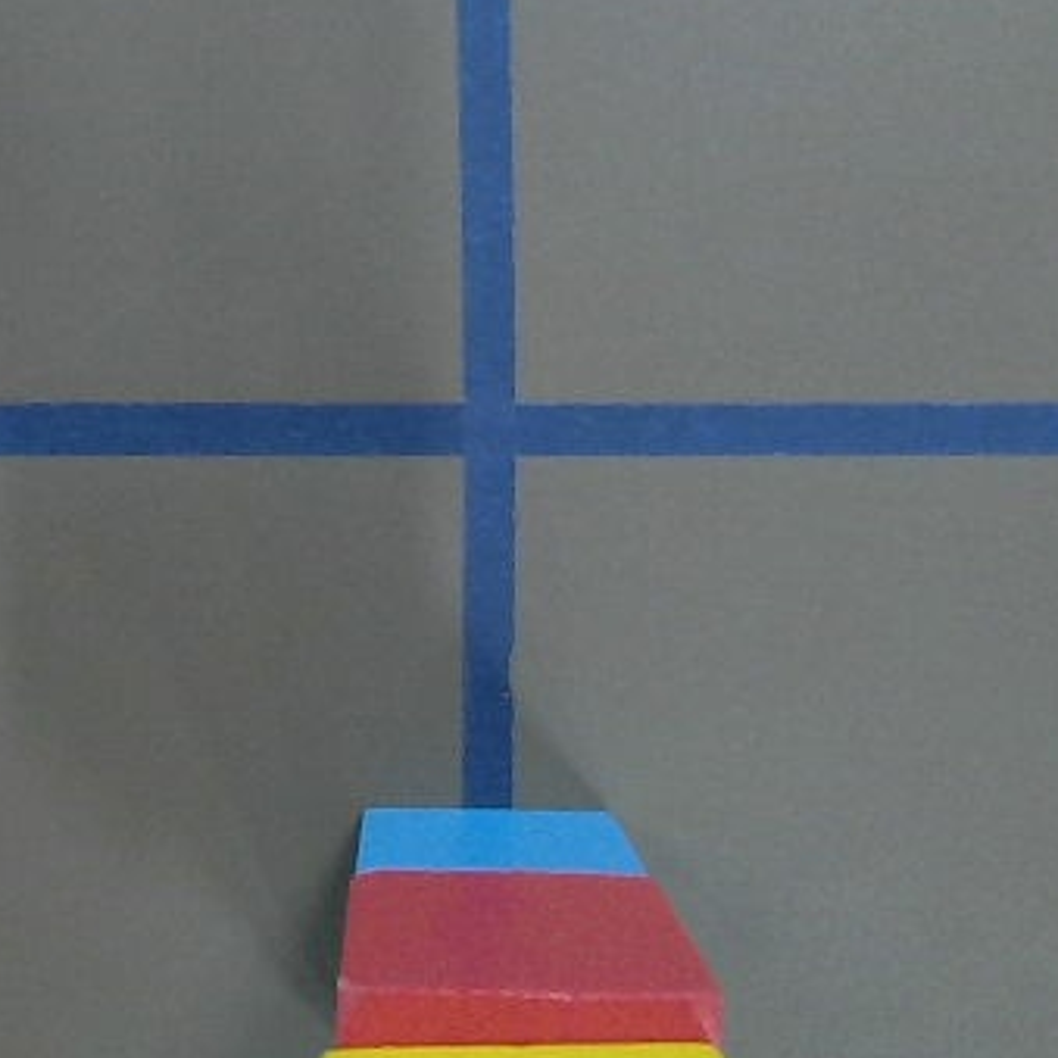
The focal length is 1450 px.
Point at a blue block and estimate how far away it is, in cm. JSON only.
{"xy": [585, 841], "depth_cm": 25.8}
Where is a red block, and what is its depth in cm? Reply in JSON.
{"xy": [460, 956], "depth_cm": 20.3}
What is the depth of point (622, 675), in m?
0.28
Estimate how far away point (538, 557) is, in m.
0.28
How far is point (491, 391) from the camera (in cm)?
27.6
